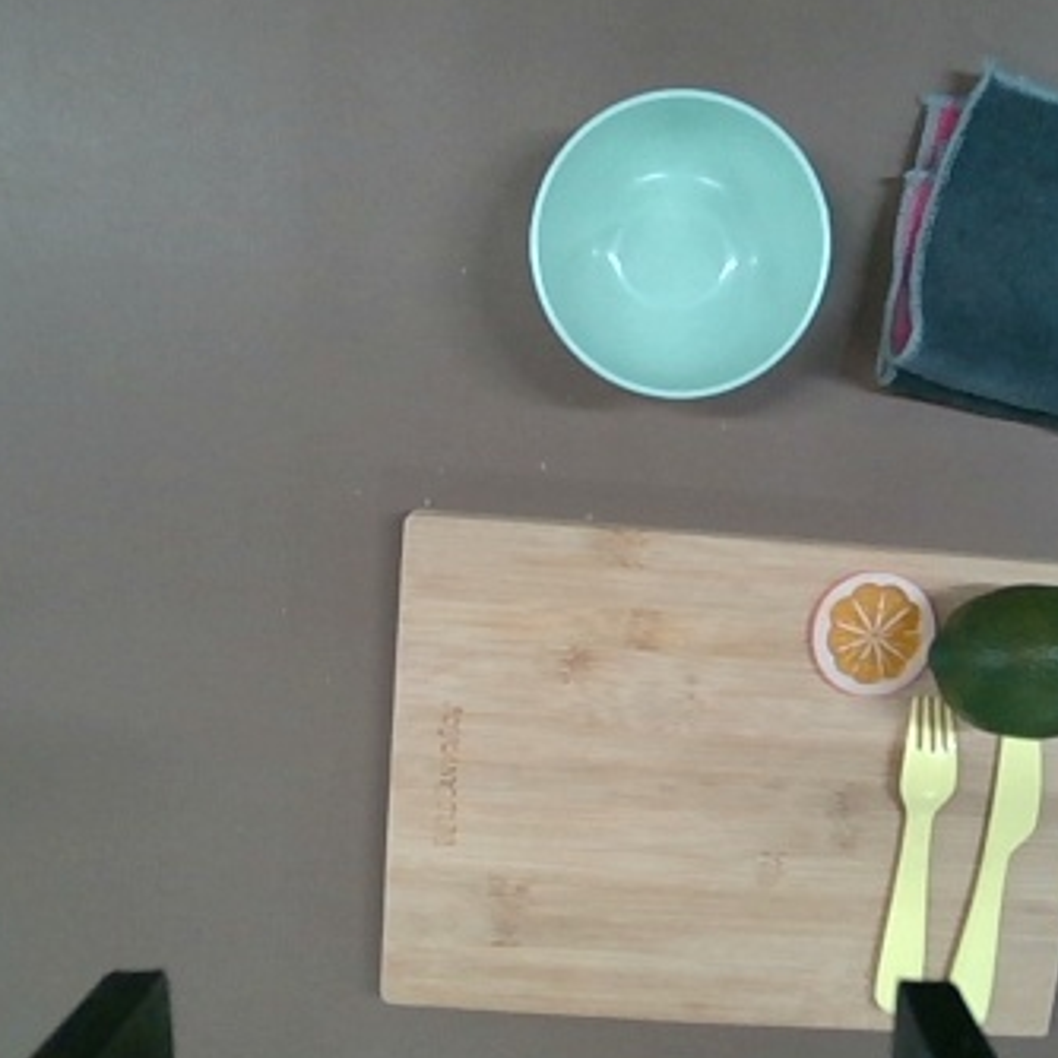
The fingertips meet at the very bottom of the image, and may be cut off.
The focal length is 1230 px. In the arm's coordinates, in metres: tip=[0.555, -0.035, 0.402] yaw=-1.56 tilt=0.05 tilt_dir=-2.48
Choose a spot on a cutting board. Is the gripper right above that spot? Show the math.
Cutting board: at (641, 818)
Spot straight below the gripper: (563, 557)
Gap right in the image ≈ 0.035 m
Gap up in the image ≈ -0.125 m
Image right, in the arm's axes = (cos(yaw), sin(yaw)) = (cos(-1.56), sin(-1.56)) = (0.011, -1.000)
Image up, in the arm's axes = (-sin(yaw), cos(yaw)) = (1.000, 0.011)
Move = gap right · image right + gap up · image up = 0.035 · (0.011, -1.000) + (-0.125) · (1.000, 0.011) = (-0.125, -0.036) m
Goal = tip + move = (0.555, -0.035) + (-0.125, -0.036) = (0.430, -0.071) m
Length of the move = √((-0.125)² + (-0.036)²) = 0.130 m
Lined up (within 0.02 m)? 0.130 ≥ 0.02, so no
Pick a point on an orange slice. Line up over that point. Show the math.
Orange slice: at (875, 619)
Spot straight below the gripper: (563, 557)
Gap right in the image ≈ 0.142 m
Gap up in the image ≈ -0.030 m
Image right, in the arm's axes = (cos(yaw), sin(yaw)) = (cos(-1.56), sin(-1.56)) = (0.011, -1.000)
Image up, in the arm's axes = (-sin(yaw), cos(yaw)) = (1.000, 0.011)
Move = gap right · image right + gap up · image up = 0.142 · (0.011, -1.000) + (-0.030) · (1.000, 0.011) = (-0.028, -0.142) m
Goal = tip + move = (0.555, -0.035) + (-0.028, -0.142) = (0.527, -0.177) m
Length of the move = √((-0.028)² + (-0.142)²) = 0.145 m
Lined up before the move (within 0.02 m)? 0.145 ≥ 0.02, so no
